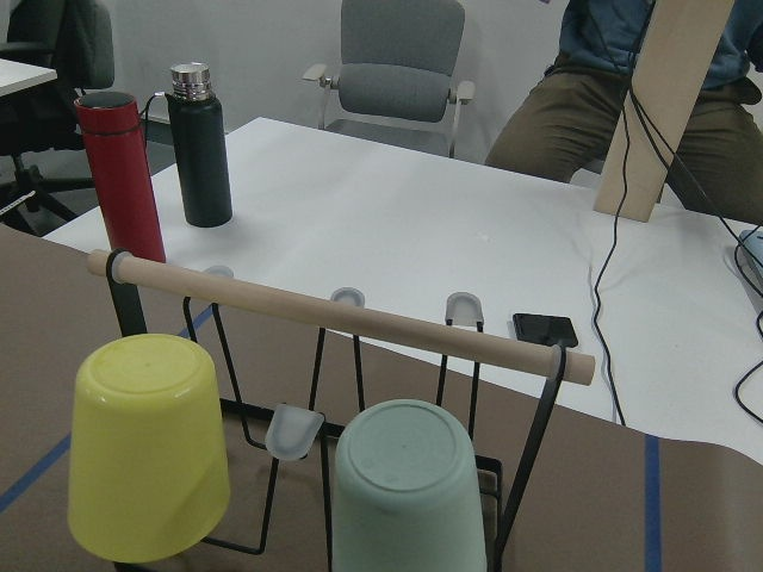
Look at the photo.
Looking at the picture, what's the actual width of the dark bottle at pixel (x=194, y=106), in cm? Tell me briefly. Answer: Around 6.8 cm across.
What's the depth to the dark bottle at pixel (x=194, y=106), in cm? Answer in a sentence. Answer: I'd estimate 73.2 cm.
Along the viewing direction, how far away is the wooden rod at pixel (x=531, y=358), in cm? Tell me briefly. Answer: Close to 24.6 cm.
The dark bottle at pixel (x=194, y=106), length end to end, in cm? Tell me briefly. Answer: Around 23.0 cm long.
